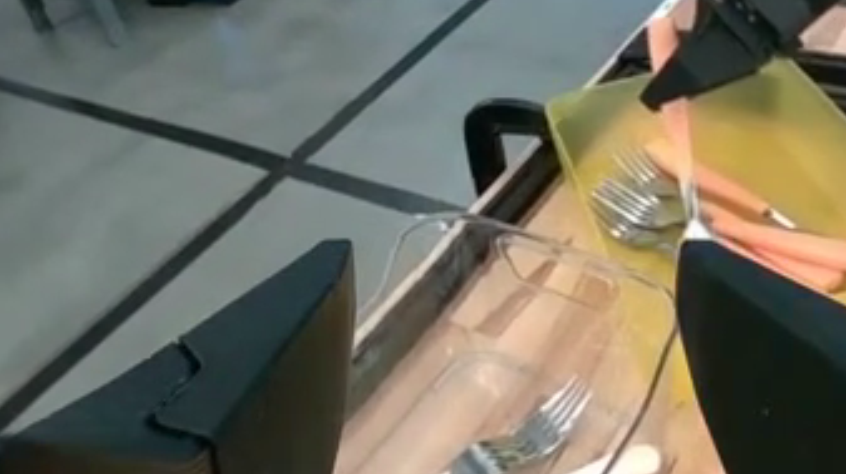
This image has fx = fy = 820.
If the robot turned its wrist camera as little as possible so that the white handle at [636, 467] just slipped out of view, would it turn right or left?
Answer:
left
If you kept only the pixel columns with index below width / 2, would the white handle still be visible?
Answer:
no
